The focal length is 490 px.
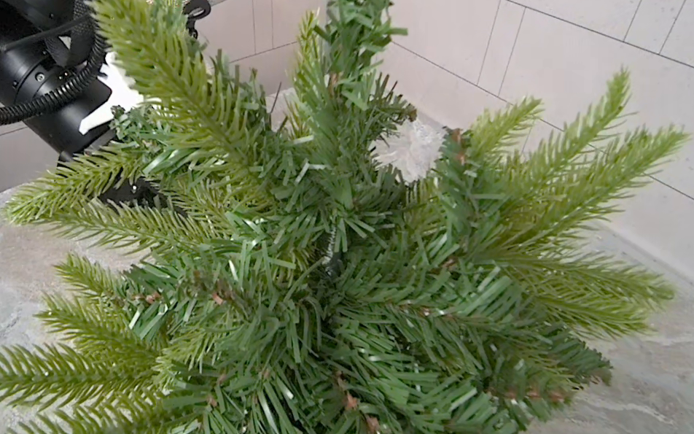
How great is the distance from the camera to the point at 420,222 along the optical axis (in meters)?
0.222

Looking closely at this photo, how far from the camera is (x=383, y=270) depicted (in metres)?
0.206

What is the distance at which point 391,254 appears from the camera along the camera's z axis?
20.6cm

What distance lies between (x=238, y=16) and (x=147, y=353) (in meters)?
0.726

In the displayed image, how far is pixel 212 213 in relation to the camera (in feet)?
0.665

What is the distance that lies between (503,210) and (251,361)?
0.130 meters

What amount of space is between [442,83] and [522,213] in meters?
0.602

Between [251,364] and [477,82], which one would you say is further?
[477,82]

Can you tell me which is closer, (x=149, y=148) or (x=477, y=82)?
(x=149, y=148)

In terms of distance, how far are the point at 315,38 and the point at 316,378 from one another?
0.114 metres

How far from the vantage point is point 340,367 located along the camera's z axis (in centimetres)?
18.9

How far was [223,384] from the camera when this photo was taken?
17.9 cm

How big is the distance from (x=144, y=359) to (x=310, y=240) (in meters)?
0.078

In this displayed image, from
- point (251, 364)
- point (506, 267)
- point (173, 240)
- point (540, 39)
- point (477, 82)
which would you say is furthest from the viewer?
point (477, 82)

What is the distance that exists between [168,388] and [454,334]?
10.9 cm

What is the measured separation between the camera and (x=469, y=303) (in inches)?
7.71

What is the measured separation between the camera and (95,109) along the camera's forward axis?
27.7 centimetres

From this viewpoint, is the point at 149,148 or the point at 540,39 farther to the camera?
the point at 540,39

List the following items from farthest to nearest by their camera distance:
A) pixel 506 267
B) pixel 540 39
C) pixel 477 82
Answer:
pixel 477 82 → pixel 540 39 → pixel 506 267

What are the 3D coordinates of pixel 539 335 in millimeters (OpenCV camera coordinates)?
(70, 41, 204)

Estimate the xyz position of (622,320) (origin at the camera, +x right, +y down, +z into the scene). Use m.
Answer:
(0.112, 0.039, 0.231)

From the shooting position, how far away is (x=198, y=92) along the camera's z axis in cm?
14.1

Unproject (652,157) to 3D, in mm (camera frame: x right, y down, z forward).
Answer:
(126, -25, 232)
